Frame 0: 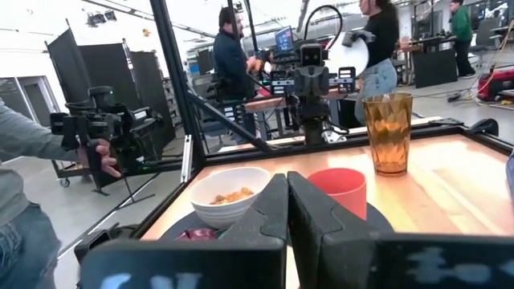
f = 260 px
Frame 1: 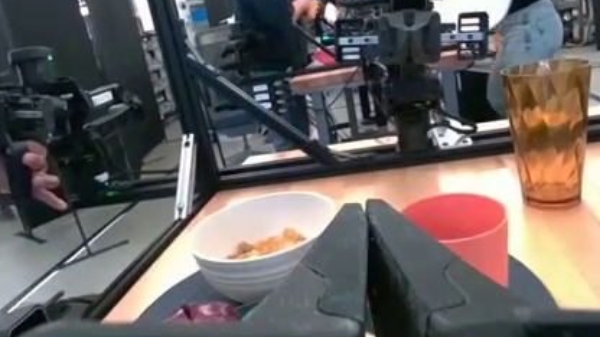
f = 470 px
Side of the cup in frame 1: right.
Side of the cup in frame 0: right.
